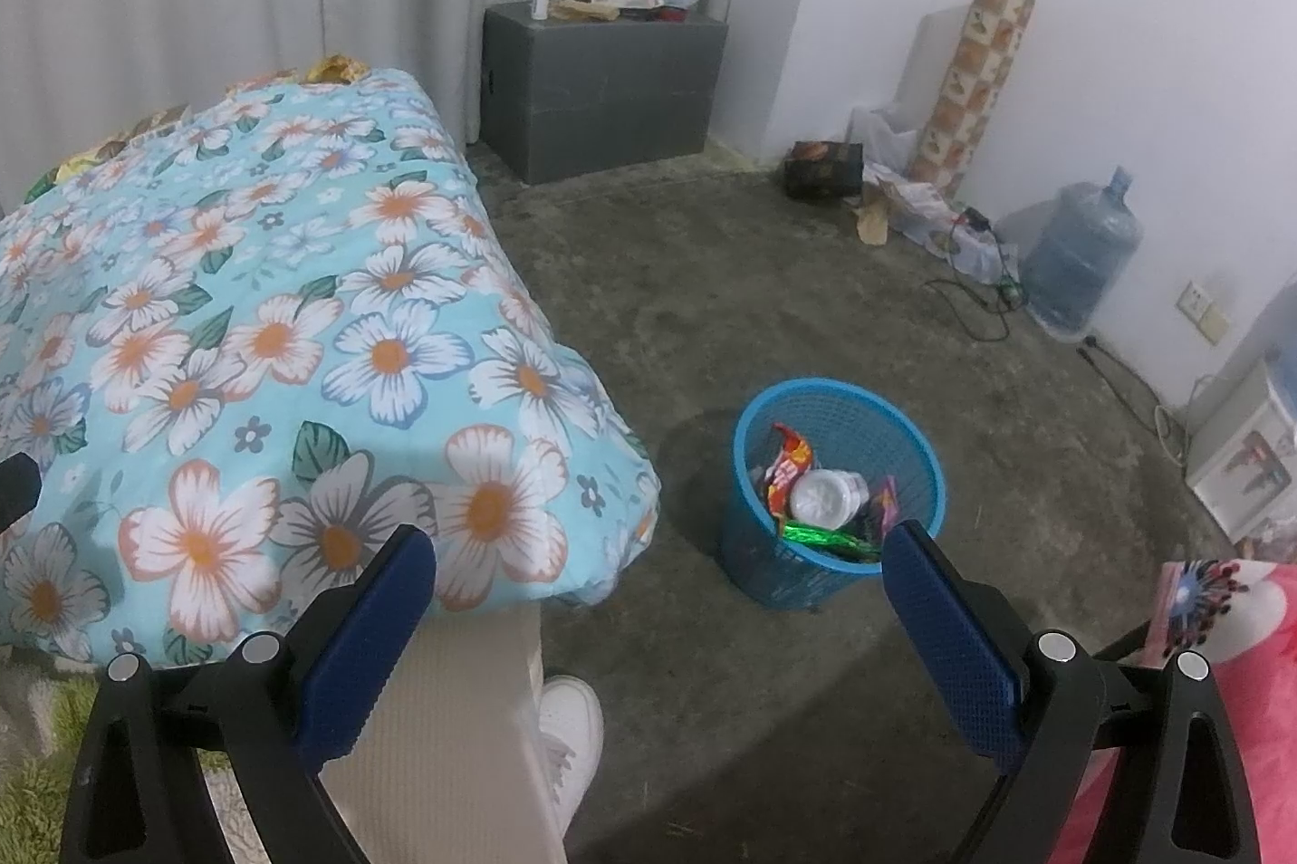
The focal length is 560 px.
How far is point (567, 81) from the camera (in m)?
1.105
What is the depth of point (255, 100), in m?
0.385
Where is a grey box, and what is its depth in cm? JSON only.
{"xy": [601, 86], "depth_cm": 116.1}
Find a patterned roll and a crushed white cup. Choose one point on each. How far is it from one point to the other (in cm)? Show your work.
Patterned roll: pixel (973, 72), depth ≈ 116.0 cm
Crushed white cup: pixel (830, 494), depth ≈ 53.6 cm
Offset across the image ≈ 113.5 cm
Depth offset = 116.0 - 53.6 = 62.4 cm
Distance = √(offset across the image² + depth offset²) = √(113.5² + 62.4²) = 129.5 cm
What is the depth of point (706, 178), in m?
1.403
